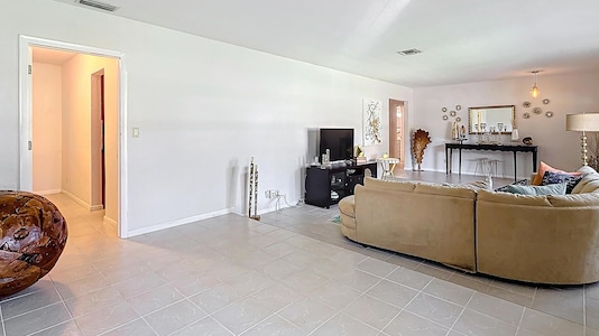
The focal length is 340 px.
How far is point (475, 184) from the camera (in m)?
3.111
